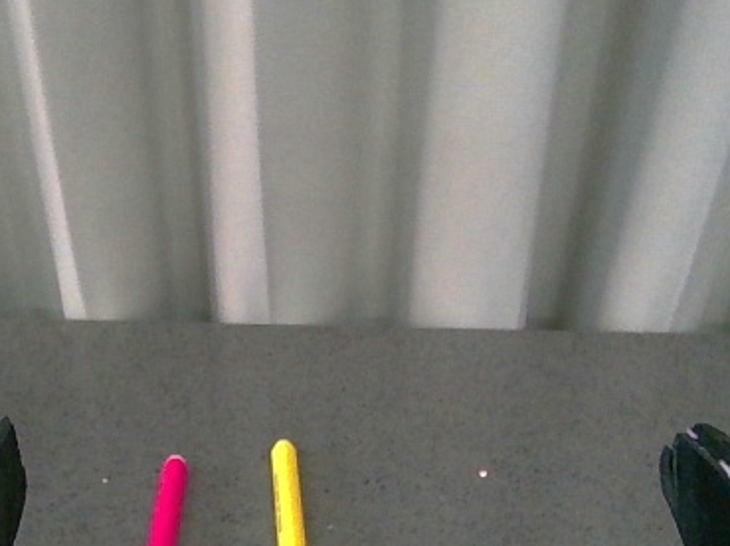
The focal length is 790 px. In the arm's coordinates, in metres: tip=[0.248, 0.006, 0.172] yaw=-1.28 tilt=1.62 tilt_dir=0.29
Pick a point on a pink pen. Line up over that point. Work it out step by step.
Pink pen: at (163, 543)
Where the gripper would land: below the image
Offset right in the image ≈ -0.075 m
Offset up in the image ≈ 0.241 m
Image right, in the arm's axes = (cos(yaw), sin(yaw)) = (cos(-1.28), sin(-1.28)) = (0.287, -0.958)
Image up, in the arm's axes = (-sin(yaw), cos(yaw)) = (0.958, 0.287)
Move = offset right × image right + offset up × image up = -0.075 × (0.287, -0.958) + 0.241 × (0.958, 0.287) = (0.209, 0.141) m
Goal = tip + move = (0.248, 0.006) + (0.209, 0.141) = (0.457, 0.147) m
Length of the move = √(0.209² + 0.141²) = 0.252 m
Lined up before moving (within 0.02 m)? 0.252 ≥ 0.02, so no
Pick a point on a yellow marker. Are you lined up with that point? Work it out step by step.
Yellow marker: at (291, 533)
Where the gripper would land: below the image
Offset right in the image ≈ -0.004 m
Offset up in the image ≈ 0.249 m
Image right, in the arm's axes = (cos(yaw), sin(yaw)) = (cos(-1.28), sin(-1.28)) = (0.287, -0.958)
Image up, in the arm's axes = (-sin(yaw), cos(yaw)) = (0.958, 0.287)
Move = offset right × image right + offset up × image up = -0.004 × (0.287, -0.958) + 0.249 × (0.958, 0.287) = (0.237, 0.075) m
Goal = tip + move = (0.248, 0.006) + (0.237, 0.075) = (0.485, 0.081) m
Length of the move = √(0.237² + 0.075²) = 0.249 m
Lined up (within 0.02 m)? 0.249 ≥ 0.02, so no
